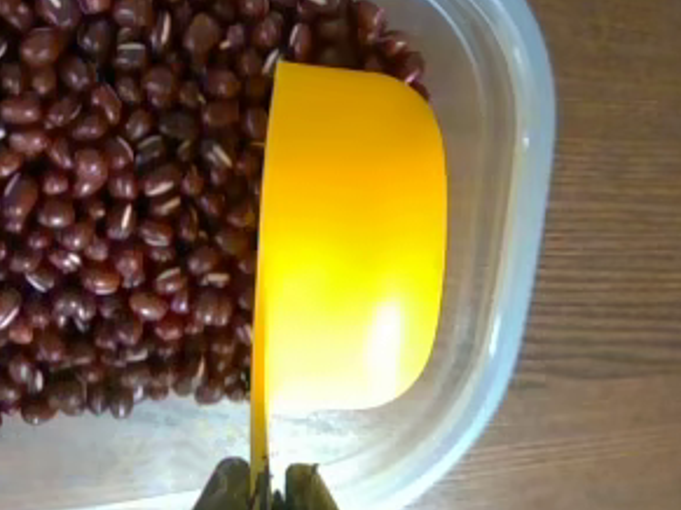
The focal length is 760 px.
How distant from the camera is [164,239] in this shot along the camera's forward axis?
144mm

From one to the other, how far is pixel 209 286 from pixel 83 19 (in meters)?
0.06

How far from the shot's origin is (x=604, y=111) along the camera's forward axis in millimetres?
243

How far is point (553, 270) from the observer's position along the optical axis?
25.6 centimetres

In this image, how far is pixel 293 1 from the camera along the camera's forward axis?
146 millimetres

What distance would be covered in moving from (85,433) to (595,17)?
19.1 cm

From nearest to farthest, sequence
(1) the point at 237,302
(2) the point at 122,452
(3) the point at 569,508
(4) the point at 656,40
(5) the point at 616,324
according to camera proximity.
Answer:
(1) the point at 237,302 < (2) the point at 122,452 < (4) the point at 656,40 < (5) the point at 616,324 < (3) the point at 569,508

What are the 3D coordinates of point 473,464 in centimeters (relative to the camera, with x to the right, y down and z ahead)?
(4.5, 7.2, 26.9)

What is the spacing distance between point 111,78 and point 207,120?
1.9 centimetres

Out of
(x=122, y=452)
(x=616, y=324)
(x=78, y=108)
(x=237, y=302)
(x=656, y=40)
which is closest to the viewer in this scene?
(x=78, y=108)

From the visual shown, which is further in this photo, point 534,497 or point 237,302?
point 534,497

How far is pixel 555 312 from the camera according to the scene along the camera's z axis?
262 millimetres

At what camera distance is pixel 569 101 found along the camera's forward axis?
0.24m

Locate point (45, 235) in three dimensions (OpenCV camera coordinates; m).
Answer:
(-0.055, -0.004, 0.138)

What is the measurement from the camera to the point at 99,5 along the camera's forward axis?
128mm

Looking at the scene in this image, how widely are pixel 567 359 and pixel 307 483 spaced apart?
0.668ft

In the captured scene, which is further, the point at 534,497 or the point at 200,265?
the point at 534,497

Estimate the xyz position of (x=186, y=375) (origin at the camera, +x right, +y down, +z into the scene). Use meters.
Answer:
(-0.033, 0.025, 0.160)

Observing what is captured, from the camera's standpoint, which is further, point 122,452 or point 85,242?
point 122,452

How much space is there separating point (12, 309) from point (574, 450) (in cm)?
21.7

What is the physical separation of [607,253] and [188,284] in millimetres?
163

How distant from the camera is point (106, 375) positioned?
0.15 meters

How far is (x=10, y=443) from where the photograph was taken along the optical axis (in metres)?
0.20
